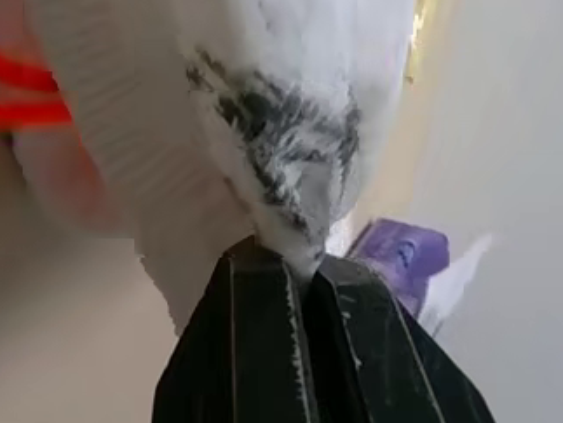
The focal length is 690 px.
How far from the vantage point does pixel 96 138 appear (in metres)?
0.10

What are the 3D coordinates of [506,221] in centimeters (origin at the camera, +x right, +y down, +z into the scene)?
(18.9, 0.9, 59.5)

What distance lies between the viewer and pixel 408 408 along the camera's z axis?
6.3 centimetres

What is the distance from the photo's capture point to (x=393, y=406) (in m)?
0.06

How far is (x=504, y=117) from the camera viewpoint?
2.007ft

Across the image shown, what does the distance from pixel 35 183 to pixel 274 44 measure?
92 millimetres

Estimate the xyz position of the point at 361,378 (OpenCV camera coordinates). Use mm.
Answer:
(8, 16, 65)

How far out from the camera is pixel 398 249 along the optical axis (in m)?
0.48

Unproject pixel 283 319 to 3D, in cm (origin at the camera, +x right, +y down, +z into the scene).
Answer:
(0.0, 1.1, 6.9)

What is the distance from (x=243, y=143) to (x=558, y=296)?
55.6cm

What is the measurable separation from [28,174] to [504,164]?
52.4cm

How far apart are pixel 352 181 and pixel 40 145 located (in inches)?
3.11

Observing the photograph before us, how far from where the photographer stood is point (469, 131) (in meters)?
0.62

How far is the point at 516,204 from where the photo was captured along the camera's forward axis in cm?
59.6

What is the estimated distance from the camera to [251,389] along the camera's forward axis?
0.205ft

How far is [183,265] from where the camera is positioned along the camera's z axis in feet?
0.35
